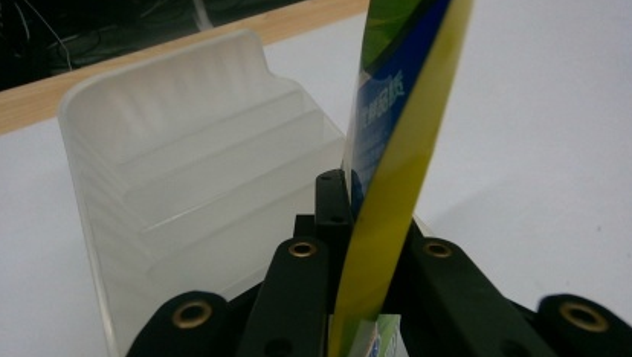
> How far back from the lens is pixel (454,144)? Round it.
0.28 meters
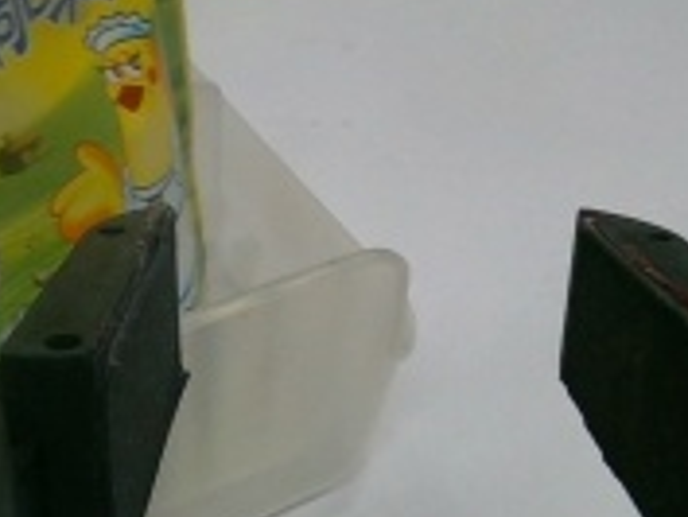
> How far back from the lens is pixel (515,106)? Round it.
0.38 meters
